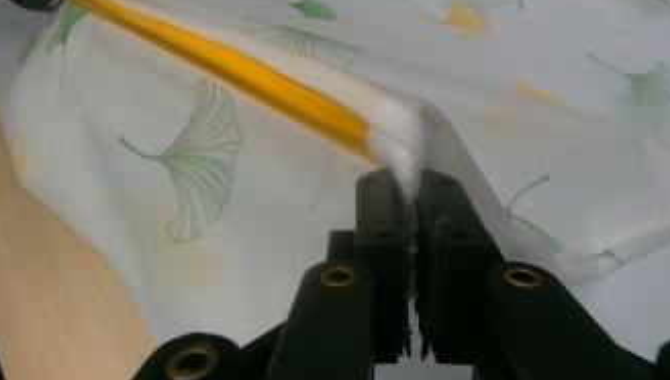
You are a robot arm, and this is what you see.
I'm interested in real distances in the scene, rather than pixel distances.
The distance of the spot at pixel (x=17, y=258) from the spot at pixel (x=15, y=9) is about 24.5 centimeters.
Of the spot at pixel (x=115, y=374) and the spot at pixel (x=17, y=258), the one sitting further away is the spot at pixel (x=17, y=258).
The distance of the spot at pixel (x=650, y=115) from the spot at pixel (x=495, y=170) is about 11.0 centimeters.
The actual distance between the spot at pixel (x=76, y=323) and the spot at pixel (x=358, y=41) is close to 25.1 centimeters.
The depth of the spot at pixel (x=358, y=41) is 32.4 centimeters.
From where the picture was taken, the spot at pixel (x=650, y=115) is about 26.3 centimeters away.
